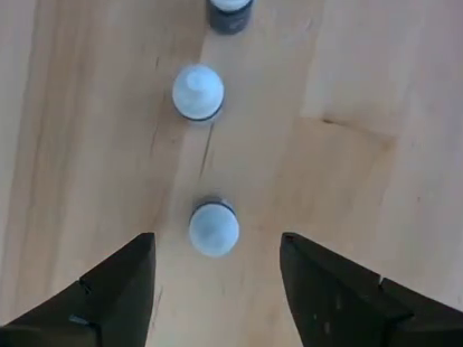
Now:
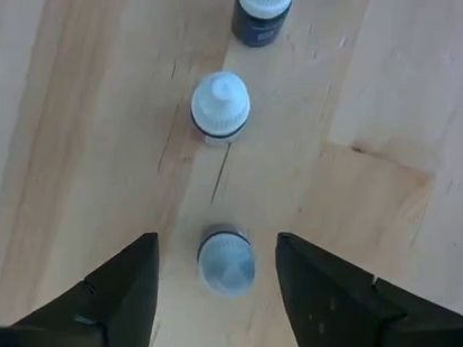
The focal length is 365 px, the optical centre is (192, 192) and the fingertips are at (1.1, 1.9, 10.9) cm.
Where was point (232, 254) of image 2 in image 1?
[218, 221]
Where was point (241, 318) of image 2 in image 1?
[229, 275]
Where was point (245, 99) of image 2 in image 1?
[218, 87]
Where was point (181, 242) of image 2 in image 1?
[176, 214]
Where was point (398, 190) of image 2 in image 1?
[366, 154]
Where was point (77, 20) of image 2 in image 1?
[66, 22]
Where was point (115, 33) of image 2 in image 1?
[101, 31]
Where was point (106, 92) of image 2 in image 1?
[98, 86]
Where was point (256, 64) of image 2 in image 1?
[232, 49]
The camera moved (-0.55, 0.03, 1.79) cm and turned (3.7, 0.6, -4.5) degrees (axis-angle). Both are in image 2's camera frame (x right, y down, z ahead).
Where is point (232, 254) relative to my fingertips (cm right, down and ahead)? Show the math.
In image 1: (218, 221)
Lens distortion: small
Corrected for the turn = (218, 221) rotated by (-3.7, -0.6, 4.5) degrees = (211, 247)
Parallax in x = 211 − 232 = -21 px
Pixels from centre = 211 − 192 = 19 px
Depth = (focal length × move right − pixels from centre × move ahead) ÷ parallax = (365 × (-0.55) − 19 × 1.79) ÷ (-21) = (-200.75 − 34.01) ÷ (-21) = -234.76 ÷ (-21) = 11.2 cm
Right of the camera = (x − centre x) × depth ÷ focal length = (232 − 192) × 11.2 ÷ 365 = 1.2 cm
Down from the camera = (y − centre y) × depth ÷ focal length = (254 − 192) × 11.2 ÷ 365 = 1.9 cm
From the fingertips = (right, down, depth) − fingertips = (1.2, 1.9, 11.2) − (1.1, 1.9, 10.9) = (0.1, 0.0, 0.3) cm
Is that point where the fingertips would close? yes
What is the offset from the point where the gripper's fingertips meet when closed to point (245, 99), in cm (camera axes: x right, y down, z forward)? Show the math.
In image 1: (218, 87)
Lens distortion: small
Corrected for the turn = (218, 87) rotated by (-3.7, -0.6, 4.5) degrees = (221, 114)
Parallax in x = 221 − 245 = -24 px
Pixels from centre = 221 − 192 = 29 px
Depth = (focal length × move right − pixels from centre × move ahead) ÷ parallax = (365 × (-0.55) − 29 × 1.79) ÷ (-24) = (-200.75 − 51.91) ÷ (-24) = -252.66 ÷ (-24) = 10.5 cm
Right of the camera = (x − centre x) × depth ÷ focal length = (245 − 192) × 10.5 ÷ 365 = 1.5 cm
Down from the camera = (y − centre y) × depth ÷ focal length = (99 − 192) × 10.5 ÷ 365 = -2.7 cm
From the fingertips = (right, down, depth) − fingertips = (1.5, -2.7, 10.5) − (1.1, 1.9, 10.9) = (0.4, -4.6, -0.4) cm
Is that point where the fingertips would close? no
